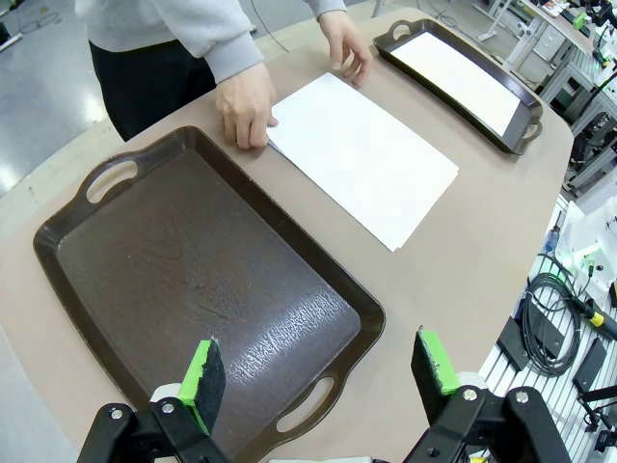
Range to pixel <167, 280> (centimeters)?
39.6 centimeters.
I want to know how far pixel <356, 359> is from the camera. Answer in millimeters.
377 millimeters.
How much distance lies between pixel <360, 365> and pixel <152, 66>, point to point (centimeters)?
66.4 centimeters.
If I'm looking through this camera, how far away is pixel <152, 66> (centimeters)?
60.7 centimeters.
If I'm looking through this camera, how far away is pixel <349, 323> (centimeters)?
41.4 centimeters.
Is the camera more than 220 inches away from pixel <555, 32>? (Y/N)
N.
